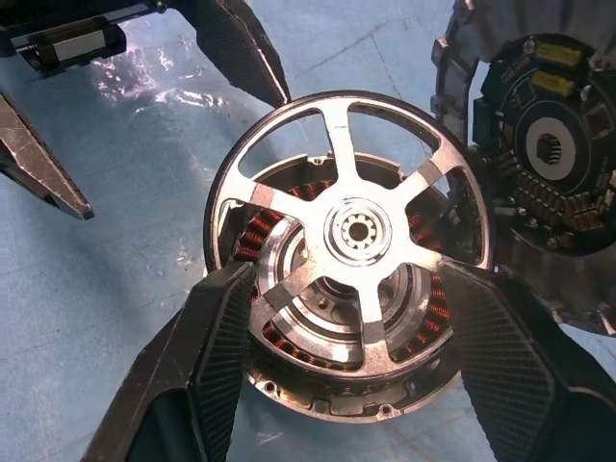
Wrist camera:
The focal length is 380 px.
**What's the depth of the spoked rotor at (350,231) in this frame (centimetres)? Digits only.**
10.9

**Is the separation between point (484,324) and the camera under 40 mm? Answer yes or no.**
no

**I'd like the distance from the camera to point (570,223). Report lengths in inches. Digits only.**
4.0

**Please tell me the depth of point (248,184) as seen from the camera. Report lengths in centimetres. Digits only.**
11.2

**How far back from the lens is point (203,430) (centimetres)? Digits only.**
6.4

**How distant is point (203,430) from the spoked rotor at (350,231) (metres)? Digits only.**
0.064

